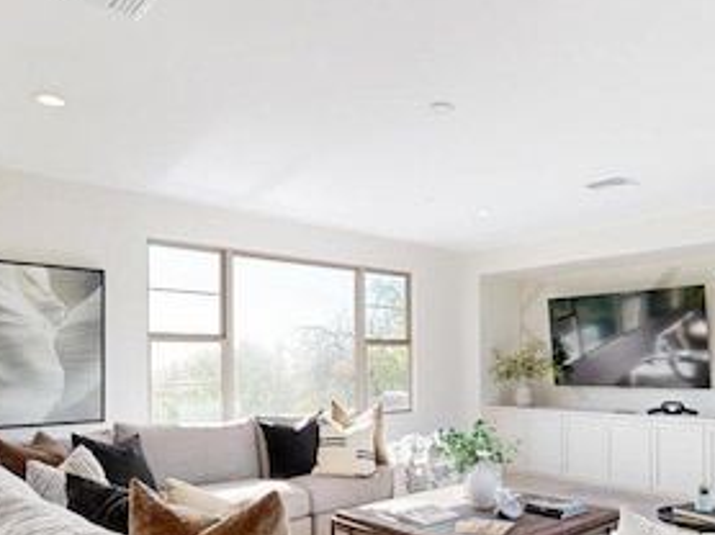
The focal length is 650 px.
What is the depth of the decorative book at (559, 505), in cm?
355.9
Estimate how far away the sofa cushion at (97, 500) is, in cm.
227.5
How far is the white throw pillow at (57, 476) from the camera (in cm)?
261.9
